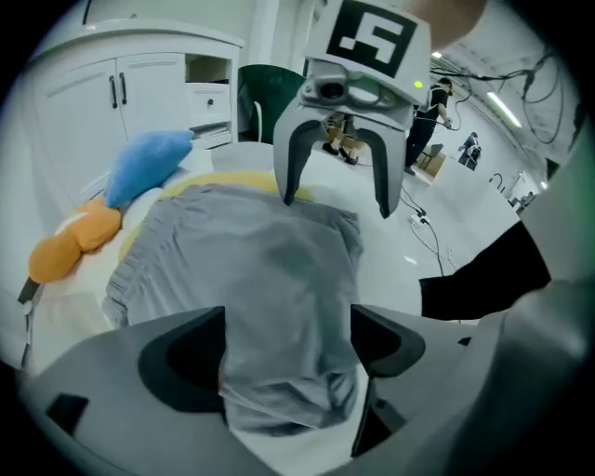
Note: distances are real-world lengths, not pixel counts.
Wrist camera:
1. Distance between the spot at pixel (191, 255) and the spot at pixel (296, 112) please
7.1 inches.
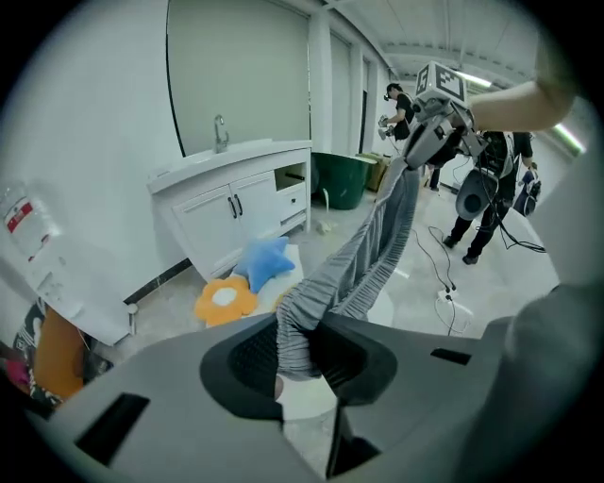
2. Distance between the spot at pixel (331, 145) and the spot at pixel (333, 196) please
40.5 inches.
